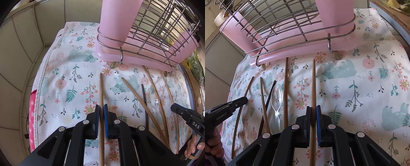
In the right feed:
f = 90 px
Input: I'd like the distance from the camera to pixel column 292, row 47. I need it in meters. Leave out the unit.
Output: 0.169
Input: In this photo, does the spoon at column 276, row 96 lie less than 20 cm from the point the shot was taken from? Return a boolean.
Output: True
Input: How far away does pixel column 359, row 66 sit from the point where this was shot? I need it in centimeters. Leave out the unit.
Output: 13.9
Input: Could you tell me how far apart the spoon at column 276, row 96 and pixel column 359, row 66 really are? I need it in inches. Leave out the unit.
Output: 6.3
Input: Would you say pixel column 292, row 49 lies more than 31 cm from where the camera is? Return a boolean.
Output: False
